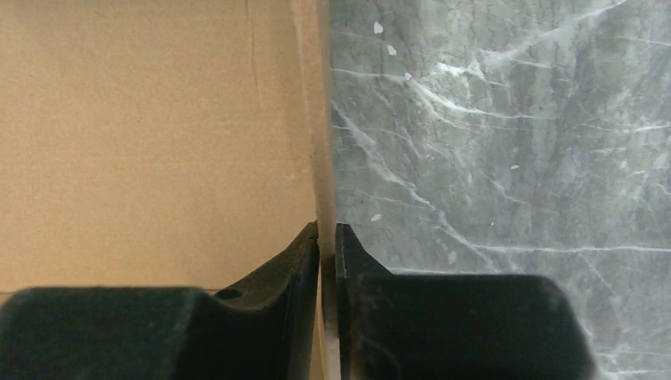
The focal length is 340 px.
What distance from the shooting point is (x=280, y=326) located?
63mm

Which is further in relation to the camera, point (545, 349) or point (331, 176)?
point (331, 176)

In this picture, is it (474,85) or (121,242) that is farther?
(121,242)

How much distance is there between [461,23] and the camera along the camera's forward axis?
0.468 ft

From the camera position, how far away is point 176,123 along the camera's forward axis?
0.508 ft

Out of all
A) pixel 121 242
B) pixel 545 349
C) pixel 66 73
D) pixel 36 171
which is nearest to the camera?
pixel 545 349

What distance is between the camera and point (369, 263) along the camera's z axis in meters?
0.096

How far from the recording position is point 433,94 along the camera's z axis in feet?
0.513

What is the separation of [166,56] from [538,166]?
0.182 metres

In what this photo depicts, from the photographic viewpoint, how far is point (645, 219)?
0.193 m

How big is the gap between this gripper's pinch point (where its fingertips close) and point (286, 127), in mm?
51

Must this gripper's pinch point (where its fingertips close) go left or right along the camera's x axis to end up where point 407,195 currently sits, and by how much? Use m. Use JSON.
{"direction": "right", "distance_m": 0.040}

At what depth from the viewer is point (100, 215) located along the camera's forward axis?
0.580ft

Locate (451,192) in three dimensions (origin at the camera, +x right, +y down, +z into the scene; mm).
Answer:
(58, 2, 181)

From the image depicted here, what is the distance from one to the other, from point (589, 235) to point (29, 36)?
0.950 ft

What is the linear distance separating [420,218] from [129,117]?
0.151 m

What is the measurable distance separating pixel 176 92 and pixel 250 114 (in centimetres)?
3.3

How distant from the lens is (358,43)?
145mm

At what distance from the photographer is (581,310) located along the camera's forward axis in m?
0.227

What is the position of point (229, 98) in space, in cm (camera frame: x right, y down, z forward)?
(-4.9, -3.9, 15.0)

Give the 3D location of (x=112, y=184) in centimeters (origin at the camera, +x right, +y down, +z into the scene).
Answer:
(-11.3, -0.2, 16.8)

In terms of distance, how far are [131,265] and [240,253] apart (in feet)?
0.209

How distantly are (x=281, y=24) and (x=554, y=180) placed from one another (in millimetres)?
155

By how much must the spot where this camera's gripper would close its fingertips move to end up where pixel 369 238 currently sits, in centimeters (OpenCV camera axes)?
(2.1, 1.0, 4.4)

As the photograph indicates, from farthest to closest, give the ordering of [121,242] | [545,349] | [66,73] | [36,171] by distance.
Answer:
[121,242] → [36,171] → [66,73] → [545,349]

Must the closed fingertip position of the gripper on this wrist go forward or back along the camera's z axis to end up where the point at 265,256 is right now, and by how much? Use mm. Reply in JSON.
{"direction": "forward", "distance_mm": 42}
